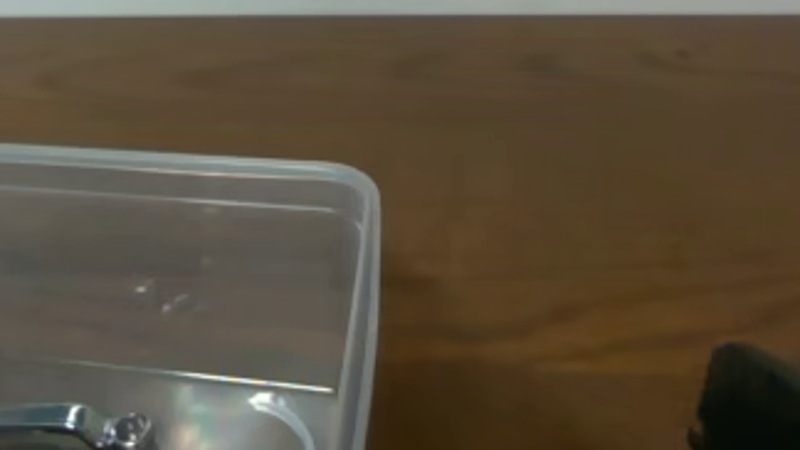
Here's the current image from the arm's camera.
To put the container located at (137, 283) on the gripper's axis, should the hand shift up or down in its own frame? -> down
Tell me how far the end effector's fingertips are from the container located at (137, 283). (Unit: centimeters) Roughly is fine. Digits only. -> 22
